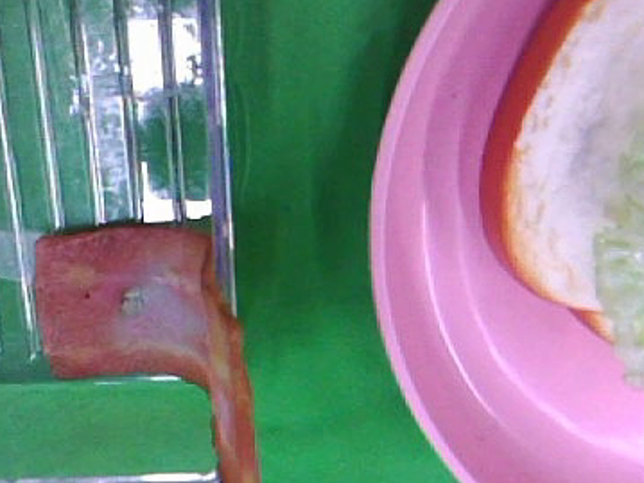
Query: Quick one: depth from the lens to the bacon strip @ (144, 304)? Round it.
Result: 24 cm
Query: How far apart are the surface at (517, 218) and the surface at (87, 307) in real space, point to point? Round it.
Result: 12 cm
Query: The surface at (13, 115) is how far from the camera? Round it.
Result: 23 cm
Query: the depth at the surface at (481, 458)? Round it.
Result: 23 cm
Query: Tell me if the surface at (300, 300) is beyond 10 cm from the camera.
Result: Yep
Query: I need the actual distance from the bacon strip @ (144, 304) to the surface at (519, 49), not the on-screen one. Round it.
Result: 12 cm
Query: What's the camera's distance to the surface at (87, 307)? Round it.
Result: 24 cm
